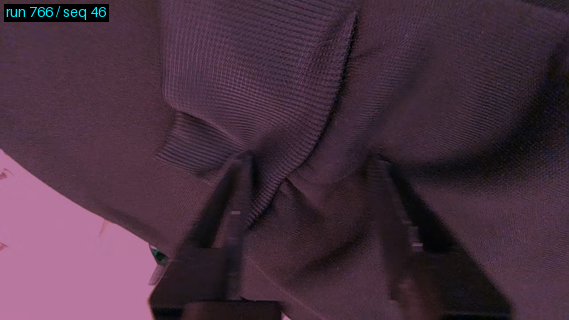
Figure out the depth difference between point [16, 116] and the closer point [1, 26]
approx. 0.9 inches

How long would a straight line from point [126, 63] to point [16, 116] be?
approx. 2.7 inches

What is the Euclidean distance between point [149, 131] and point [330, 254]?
approx. 3.9 inches

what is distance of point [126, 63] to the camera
approx. 4.6 inches

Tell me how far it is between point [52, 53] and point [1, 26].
approx. 0.7 inches

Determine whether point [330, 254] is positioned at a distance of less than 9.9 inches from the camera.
yes

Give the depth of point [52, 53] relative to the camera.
approx. 4.6 inches

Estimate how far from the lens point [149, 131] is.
approx. 4.9 inches

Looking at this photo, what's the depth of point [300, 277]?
approx. 5.6 inches

